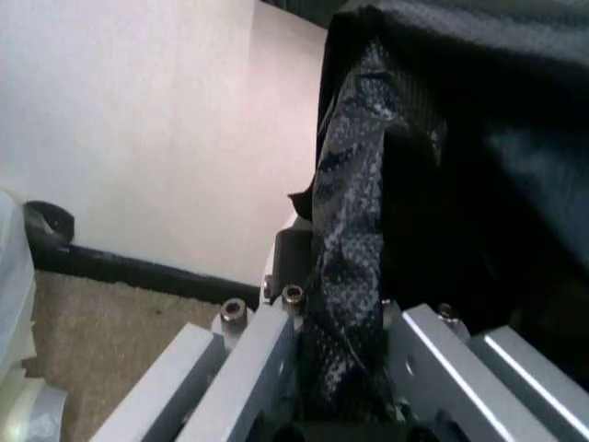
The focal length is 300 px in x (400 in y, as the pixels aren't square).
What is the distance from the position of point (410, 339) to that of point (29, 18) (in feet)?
1.409

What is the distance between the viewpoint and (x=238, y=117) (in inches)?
14.92

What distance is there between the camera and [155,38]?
327mm

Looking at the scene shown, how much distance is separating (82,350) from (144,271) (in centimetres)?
12.0

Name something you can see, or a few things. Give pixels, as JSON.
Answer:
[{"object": "garbage bag", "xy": [351, 275]}]

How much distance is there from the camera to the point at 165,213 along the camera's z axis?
0.452m

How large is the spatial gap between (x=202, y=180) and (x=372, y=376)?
385 millimetres

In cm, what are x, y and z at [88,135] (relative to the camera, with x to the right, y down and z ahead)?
(-26.4, -8.7, 38.2)

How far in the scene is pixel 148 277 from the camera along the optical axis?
1.686ft

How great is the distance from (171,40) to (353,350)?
0.341m

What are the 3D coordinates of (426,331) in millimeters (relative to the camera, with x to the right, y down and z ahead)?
(33, 20, 74)

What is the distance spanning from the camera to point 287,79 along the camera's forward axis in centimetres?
35.7

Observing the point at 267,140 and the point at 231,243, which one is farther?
the point at 231,243

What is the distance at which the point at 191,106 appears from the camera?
0.369 meters

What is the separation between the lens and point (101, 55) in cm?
33.3

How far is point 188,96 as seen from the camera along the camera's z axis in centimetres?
36.2

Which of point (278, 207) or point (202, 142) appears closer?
point (202, 142)

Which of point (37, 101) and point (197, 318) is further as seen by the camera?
point (197, 318)
